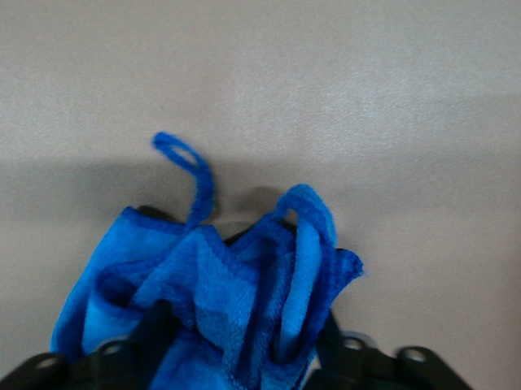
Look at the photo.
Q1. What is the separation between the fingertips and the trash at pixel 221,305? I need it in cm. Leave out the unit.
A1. 4.5

